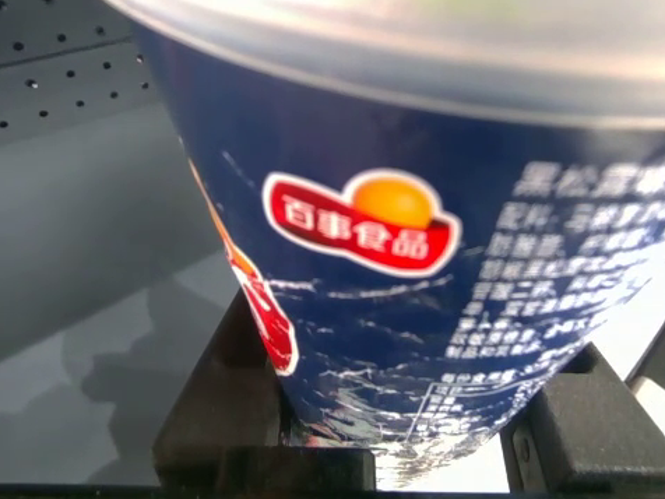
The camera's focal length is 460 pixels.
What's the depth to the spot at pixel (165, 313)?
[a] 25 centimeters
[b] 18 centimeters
[a] 25 centimeters

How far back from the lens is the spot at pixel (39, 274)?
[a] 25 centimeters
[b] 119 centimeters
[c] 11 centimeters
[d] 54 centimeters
[a] 25 centimeters

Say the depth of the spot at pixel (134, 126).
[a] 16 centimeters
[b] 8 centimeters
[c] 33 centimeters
[c] 33 centimeters

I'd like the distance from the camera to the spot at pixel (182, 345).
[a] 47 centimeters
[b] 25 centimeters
[b] 25 centimeters

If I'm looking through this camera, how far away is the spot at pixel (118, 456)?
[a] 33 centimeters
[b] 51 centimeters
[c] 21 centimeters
[c] 21 centimeters

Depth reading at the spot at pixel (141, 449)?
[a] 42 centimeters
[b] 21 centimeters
[b] 21 centimeters

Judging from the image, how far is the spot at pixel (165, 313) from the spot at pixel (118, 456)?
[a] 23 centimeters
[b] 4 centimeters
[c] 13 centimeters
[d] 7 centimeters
[d] 7 centimeters

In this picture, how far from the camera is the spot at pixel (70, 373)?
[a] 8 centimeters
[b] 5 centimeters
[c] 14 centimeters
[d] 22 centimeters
[d] 22 centimeters

